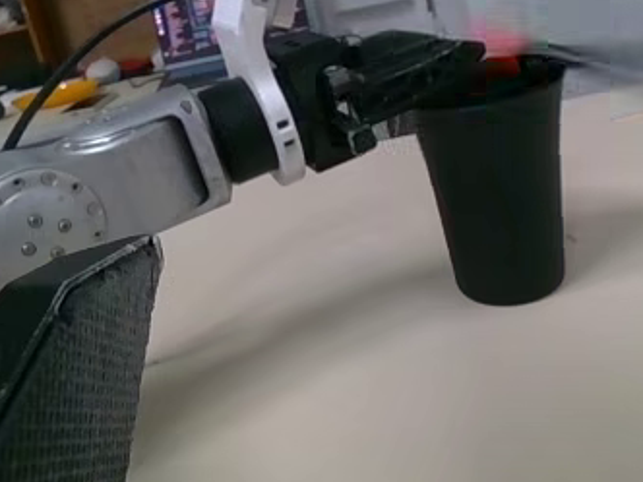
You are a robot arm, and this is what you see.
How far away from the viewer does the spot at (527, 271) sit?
16.1in
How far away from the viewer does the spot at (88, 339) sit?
3.1in
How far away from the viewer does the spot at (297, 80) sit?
14.3in
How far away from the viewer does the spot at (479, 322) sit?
15.8in
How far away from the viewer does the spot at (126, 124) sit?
13.6in
